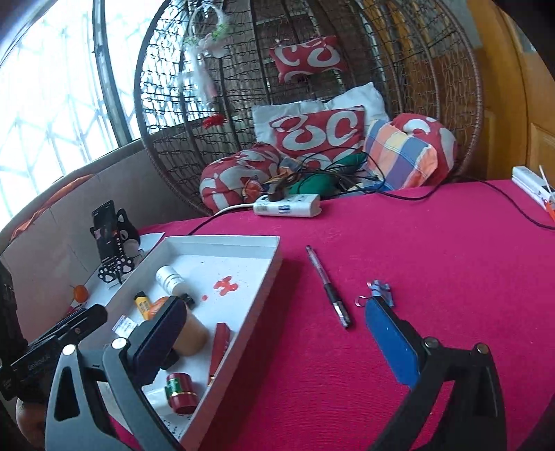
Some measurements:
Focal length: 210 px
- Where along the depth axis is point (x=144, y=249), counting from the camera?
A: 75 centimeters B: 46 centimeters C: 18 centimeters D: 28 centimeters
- B
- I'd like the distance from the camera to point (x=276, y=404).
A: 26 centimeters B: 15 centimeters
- B
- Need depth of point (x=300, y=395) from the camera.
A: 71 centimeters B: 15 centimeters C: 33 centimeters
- B
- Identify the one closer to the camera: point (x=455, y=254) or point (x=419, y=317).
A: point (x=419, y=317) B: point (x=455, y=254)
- A
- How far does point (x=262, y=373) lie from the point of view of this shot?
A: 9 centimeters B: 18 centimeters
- B
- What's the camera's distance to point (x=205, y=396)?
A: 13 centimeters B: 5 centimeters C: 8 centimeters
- A
